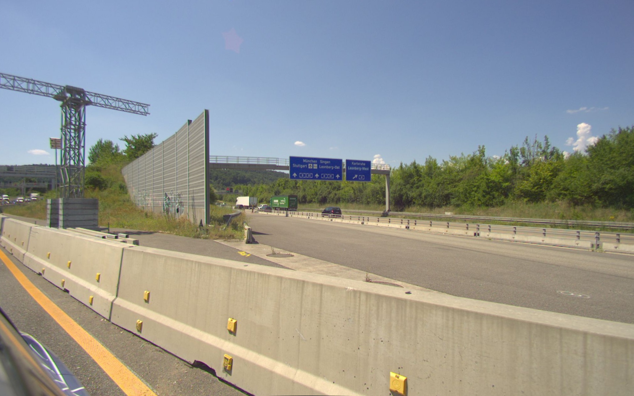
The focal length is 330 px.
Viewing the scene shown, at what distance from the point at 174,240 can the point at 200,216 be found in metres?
3.57

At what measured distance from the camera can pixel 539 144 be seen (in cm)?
4323

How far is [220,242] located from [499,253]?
9.80m

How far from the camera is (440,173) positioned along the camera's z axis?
2067 inches

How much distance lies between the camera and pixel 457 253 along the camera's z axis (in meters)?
11.0

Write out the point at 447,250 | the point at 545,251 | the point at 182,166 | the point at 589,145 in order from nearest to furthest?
the point at 447,250 < the point at 545,251 < the point at 182,166 < the point at 589,145

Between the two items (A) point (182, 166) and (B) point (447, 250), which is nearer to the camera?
(B) point (447, 250)

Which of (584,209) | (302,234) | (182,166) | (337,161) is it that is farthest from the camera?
(337,161)

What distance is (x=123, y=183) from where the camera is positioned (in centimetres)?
4320

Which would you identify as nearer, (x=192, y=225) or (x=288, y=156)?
(x=192, y=225)

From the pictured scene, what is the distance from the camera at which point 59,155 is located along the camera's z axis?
16070mm

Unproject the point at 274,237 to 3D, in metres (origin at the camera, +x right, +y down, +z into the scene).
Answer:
(-1.70, 1.77, 14.73)

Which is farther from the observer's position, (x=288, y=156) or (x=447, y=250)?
(x=288, y=156)

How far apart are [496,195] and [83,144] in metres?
44.0

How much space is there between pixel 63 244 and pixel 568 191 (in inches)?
1706

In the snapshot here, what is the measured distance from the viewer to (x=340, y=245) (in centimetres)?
1233

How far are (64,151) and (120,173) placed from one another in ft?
113

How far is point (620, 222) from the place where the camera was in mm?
29991

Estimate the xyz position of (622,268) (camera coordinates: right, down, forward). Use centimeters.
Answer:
(830, 186, 882)

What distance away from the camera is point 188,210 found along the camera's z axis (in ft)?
62.5

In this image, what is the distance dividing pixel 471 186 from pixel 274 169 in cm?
2852

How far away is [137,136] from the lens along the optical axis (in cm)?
5565

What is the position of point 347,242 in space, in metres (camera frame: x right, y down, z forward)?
(1.47, 1.81, 13.49)
